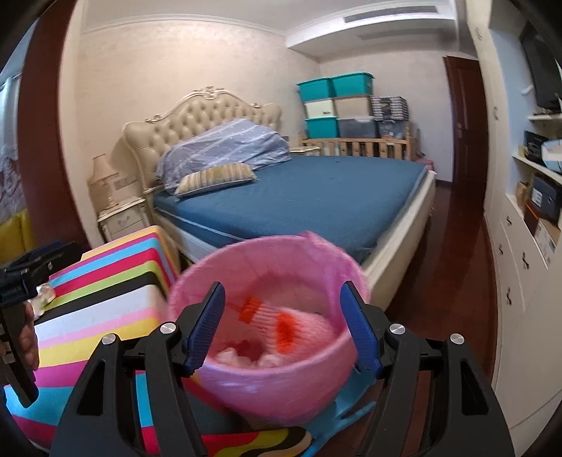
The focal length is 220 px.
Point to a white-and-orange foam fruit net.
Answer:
[299, 323]

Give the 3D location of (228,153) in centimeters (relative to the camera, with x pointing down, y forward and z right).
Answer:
(-67.3, 172.5, -46.2)

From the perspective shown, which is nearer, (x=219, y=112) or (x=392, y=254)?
(x=392, y=254)

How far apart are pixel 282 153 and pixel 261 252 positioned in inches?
75.86

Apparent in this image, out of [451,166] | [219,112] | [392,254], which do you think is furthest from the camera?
[451,166]

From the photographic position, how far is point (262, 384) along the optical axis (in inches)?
5.38

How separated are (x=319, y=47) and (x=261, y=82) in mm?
1399

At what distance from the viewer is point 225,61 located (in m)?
2.014

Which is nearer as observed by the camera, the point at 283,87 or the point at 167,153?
the point at 167,153

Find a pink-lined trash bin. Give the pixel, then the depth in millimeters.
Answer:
(266, 372), 135 millimeters

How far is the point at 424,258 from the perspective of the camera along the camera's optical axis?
1.338 metres

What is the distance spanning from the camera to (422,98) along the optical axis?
2.339 m

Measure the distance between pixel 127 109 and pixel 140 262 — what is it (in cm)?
204.4

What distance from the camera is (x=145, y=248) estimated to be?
1.343 feet

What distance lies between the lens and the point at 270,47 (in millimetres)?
2402

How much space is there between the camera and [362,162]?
63.17 inches

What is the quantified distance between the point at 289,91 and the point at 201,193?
253.5 centimetres

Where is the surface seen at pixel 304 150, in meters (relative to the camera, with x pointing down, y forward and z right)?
(-1.149, 2.918, 0.303)

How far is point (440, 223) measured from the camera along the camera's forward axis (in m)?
1.737
